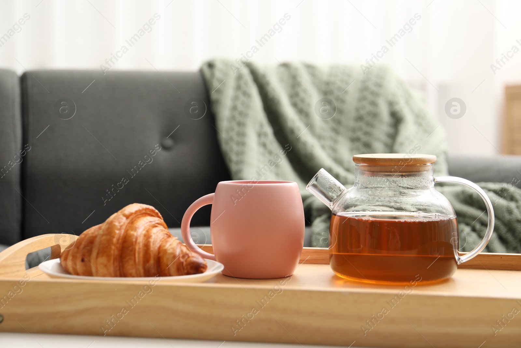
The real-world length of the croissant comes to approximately 13.7 cm.
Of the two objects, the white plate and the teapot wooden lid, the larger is the white plate.
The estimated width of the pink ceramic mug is 12.3 cm.
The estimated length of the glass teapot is 18.9 cm.
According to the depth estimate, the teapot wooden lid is 64.7 cm from the camera.
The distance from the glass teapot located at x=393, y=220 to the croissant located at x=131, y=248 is 25.5 cm.
